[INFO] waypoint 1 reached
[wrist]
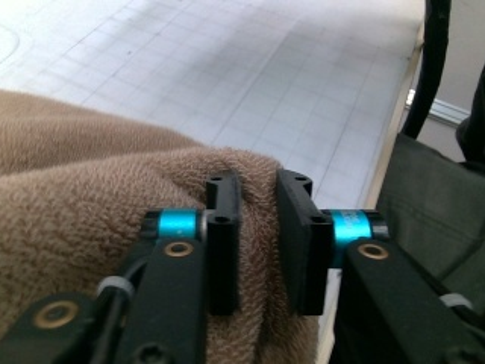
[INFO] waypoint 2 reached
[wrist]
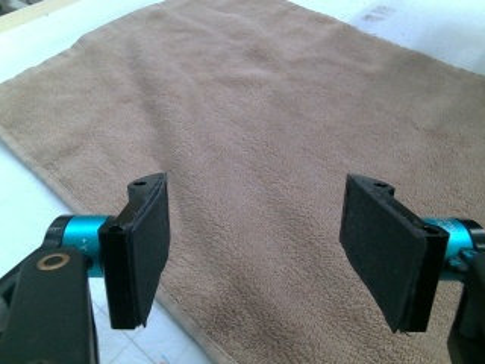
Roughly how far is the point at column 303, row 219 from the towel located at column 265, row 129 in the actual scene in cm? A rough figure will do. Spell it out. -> eight centimetres
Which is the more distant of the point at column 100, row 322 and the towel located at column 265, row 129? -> the towel located at column 265, row 129
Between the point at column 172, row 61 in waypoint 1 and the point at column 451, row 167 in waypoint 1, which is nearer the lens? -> the point at column 172, row 61 in waypoint 1
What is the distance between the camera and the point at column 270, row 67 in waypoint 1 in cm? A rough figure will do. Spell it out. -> twenty-six centimetres
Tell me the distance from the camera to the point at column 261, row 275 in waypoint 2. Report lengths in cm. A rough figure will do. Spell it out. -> nineteen centimetres
